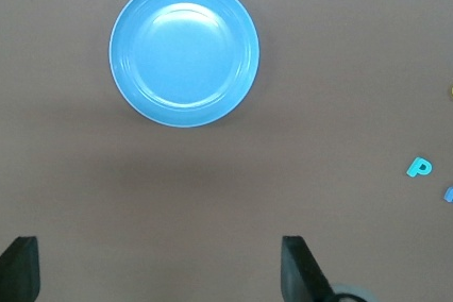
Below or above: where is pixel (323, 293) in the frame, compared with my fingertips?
below
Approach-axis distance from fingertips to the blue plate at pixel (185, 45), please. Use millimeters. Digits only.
406
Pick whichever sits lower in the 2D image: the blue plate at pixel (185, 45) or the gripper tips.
the gripper tips
